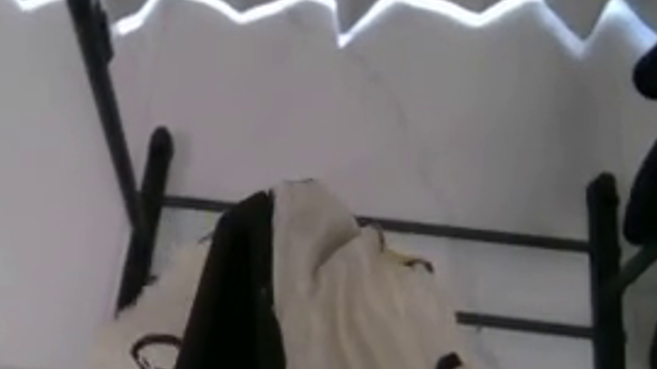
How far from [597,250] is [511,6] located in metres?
0.50

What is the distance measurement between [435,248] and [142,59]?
2.000 feet

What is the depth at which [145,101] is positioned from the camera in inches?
54.00

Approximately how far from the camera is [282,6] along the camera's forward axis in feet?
4.91

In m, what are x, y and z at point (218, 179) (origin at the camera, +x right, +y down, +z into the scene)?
(-0.185, -0.006, 1.314)

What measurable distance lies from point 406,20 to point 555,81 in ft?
0.92

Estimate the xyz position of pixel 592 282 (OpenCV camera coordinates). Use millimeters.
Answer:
(401, 155, 1287)

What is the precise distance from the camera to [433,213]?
4.344ft

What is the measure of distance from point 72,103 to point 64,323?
1.318 ft

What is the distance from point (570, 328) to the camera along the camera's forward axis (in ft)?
4.08

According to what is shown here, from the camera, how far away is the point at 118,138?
3.112 feet

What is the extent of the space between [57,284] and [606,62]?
3.354 feet

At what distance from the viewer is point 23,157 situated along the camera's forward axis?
1.29 m

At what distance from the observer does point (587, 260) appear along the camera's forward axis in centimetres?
130.5

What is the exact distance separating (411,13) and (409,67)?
0.401ft

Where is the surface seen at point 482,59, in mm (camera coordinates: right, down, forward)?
(265, -217, 1478)

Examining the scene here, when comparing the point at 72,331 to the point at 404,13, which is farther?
the point at 404,13

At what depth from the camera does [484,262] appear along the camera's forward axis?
4.235 ft

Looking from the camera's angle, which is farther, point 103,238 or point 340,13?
point 340,13

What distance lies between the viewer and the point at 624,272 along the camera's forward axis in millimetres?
1189
